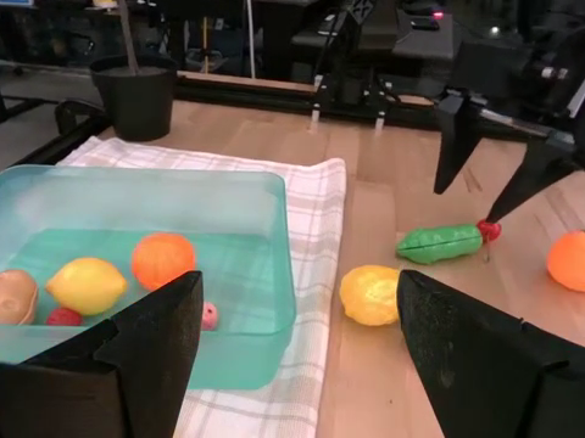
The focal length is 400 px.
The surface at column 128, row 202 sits 14.6 inches from the camera.
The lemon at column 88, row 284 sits 10.7 inches from the camera.
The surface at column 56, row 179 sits 13.8 inches from the camera.
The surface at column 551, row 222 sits 18.4 inches from the camera.
